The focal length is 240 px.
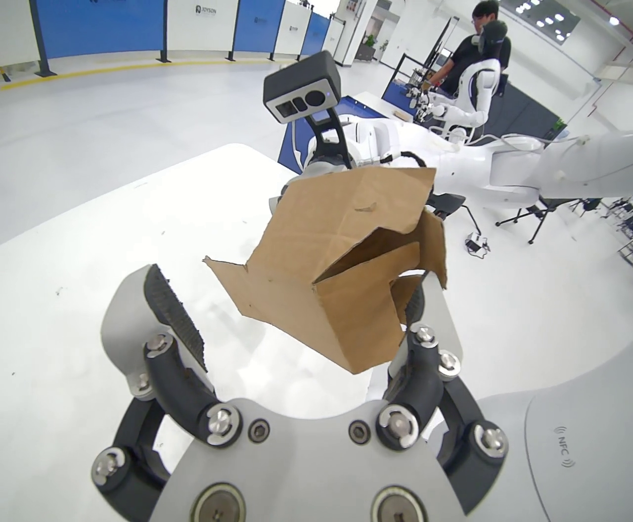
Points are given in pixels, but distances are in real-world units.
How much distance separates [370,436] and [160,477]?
5.9 cm

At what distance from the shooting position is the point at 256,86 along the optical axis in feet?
10.66

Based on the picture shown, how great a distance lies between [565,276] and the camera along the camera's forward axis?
112.87 inches

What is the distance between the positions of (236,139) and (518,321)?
9.672ft

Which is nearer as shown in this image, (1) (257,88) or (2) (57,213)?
(2) (57,213)

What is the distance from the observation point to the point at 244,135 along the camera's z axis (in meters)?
2.24

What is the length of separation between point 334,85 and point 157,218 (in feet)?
1.34

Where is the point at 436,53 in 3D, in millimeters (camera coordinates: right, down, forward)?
(2033, -3378, 3483)

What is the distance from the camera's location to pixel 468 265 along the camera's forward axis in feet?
7.19

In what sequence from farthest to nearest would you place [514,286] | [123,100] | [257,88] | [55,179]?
[257,88], [514,286], [123,100], [55,179]

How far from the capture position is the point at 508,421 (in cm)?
26.5

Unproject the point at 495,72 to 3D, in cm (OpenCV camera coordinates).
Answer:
(136.2, -141.4, 156.9)

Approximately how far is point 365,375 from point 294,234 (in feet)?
1.07

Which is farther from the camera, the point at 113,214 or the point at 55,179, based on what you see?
the point at 55,179

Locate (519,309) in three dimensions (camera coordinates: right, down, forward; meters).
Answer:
(1.895, 0.379, 2.032)

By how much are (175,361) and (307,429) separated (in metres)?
0.04

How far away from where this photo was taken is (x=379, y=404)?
6.3 cm

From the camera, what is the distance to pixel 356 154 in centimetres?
30.3

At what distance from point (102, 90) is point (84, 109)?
0.43 metres

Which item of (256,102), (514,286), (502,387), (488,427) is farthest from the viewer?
(256,102)

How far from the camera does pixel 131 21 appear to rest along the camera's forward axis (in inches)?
87.85

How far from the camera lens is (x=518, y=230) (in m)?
3.28

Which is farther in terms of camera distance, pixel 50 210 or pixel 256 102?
pixel 256 102
